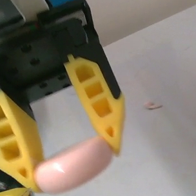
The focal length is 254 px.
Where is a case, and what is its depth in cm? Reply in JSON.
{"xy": [71, 165], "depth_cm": 13.5}
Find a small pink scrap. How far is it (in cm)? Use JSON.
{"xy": [153, 106], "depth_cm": 48.4}
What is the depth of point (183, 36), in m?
0.630
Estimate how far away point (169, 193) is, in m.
0.352
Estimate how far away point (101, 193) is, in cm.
38.6
